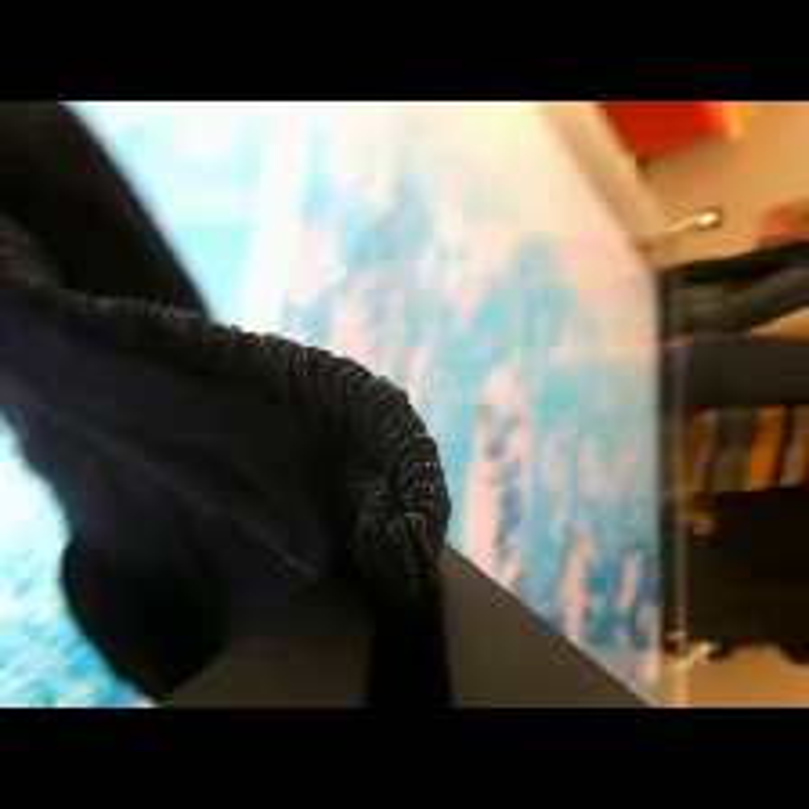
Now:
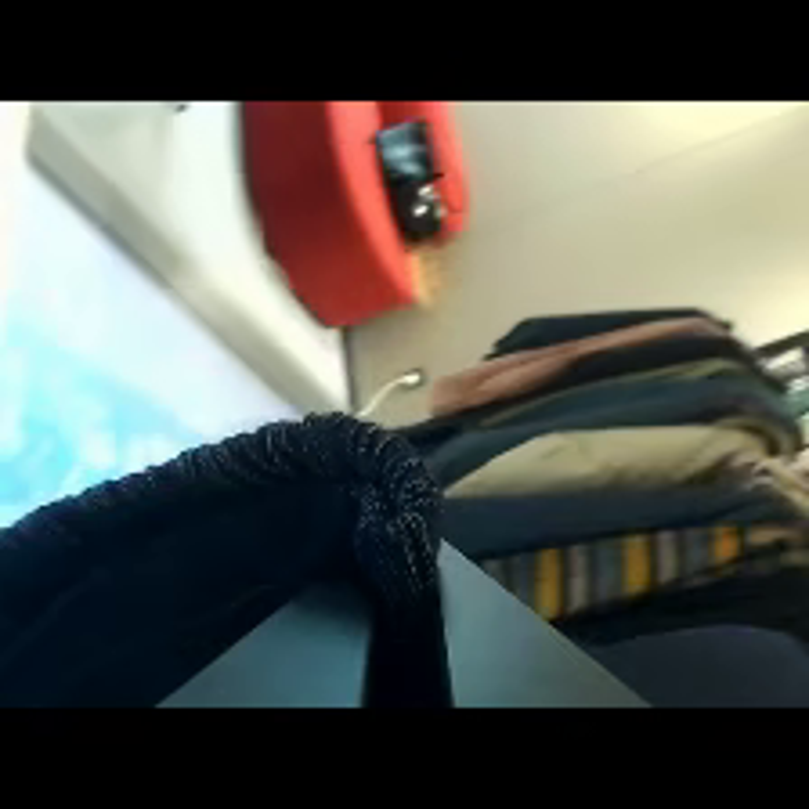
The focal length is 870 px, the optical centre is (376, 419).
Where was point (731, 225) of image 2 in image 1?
out of view
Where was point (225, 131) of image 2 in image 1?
out of view
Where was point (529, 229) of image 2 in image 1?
out of view
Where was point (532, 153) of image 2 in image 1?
out of view
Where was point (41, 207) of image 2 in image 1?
out of view
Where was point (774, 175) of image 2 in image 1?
out of view
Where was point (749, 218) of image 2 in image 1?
out of view
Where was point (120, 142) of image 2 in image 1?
out of view
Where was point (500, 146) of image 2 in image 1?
out of view
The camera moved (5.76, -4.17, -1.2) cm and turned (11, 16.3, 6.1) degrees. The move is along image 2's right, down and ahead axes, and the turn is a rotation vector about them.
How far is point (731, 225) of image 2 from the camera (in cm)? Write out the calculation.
Match in image 1: out of view, so can't triangulate
Estimated depth ≈ 157.4 cm
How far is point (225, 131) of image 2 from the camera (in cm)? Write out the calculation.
Match in image 1: out of view, so can't triangulate
Estimated depth ≈ 153.6 cm
